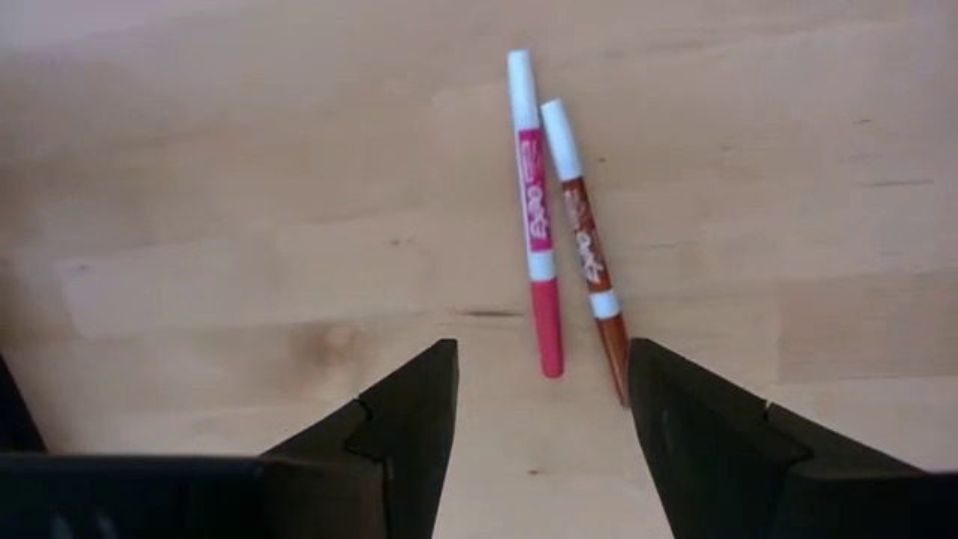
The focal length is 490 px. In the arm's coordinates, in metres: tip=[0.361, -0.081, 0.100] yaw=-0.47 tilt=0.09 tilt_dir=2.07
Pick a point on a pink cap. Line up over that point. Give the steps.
Pink cap: pixel (547, 316)
Where the gripper would land: (525, 254)
Error right in the image ≈ 0.009 m
Error up in the image ≈ -0.027 m
Image right, in the arm's axes = (cos(yaw), sin(yaw)) = (cos(-0.47), sin(-0.47)) = (0.892, -0.453)
Image up, in the arm's axes = (-sin(yaw), cos(yaw)) = (0.453, 0.892)
Move = error right × image right + error up × image up = 0.009 × (0.892, -0.453) + (-0.027) × (0.453, 0.892) = (-0.004, -0.028) m
Goal = tip + move = (0.361, -0.081) + (-0.004, -0.028) = (0.357, -0.109) m
Distance to move = √((-0.004)² + (-0.028)²) = 0.028 m
Lined up already (within 0.02 m)? 0.028 ≥ 0.02, so no
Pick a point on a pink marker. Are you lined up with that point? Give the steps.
Pink marker: pixel (527, 125)
Where the gripper would land: (525, 254)
Error right in the image ≈ 0.000 m
Error up in the image ≈ 0.051 m
Image right, in the arm's axes = (cos(yaw), sin(yaw)) = (cos(-0.47), sin(-0.47)) = (0.892, -0.453)
Image up, in the arm's axes = (-sin(yaw), cos(yaw)) = (0.453, 0.892)
Move = error right × image right + error up × image up = 0.000 × (0.892, -0.453) + 0.051 × (0.453, 0.892) = (0.023, 0.045) m
Goal = tip + move = (0.361, -0.081) + (0.023, 0.045) = (0.384, -0.036) m
Distance to move = √(0.023² + 0.045²) = 0.051 m
Lined up (within 0.02 m)? 0.051 ≥ 0.02, so no
